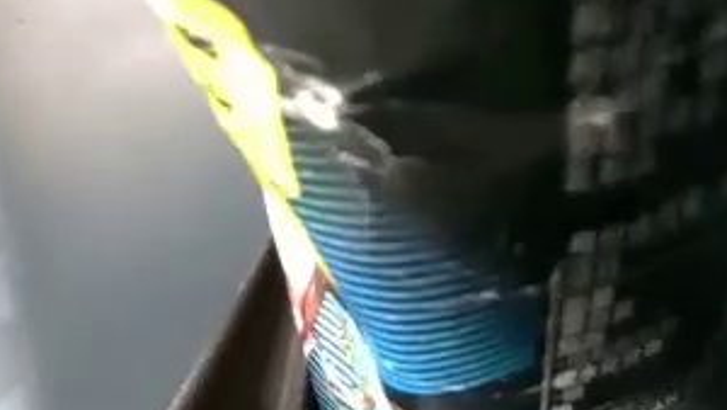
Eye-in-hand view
Question: The spot at pixel <129, 389> closer than the spot at pixel <374, 382>? Write 1 for yes and 0 for no.
Answer: 0

Question: Work out how far the spot at pixel <151, 316> is from the camera's viewpoint. A rough figure will do.
Answer: 22 centimetres

Question: Figure out whether the spot at pixel <197, 107> or the spot at pixel <485, 316> is nearer the camera.
Answer: the spot at pixel <485, 316>

Question: what depth is the spot at pixel <73, 95> at
A rough figure will do.
Answer: 28 centimetres

Question: So how far away from us is the spot at pixel <10, 37> in this picture? A rough figure will do.
Answer: 30 centimetres

Question: Estimate how far the spot at pixel <151, 316> lies from the spot at pixel <129, 389> in the physical scene. A rough figure will do.
Answer: 2 centimetres

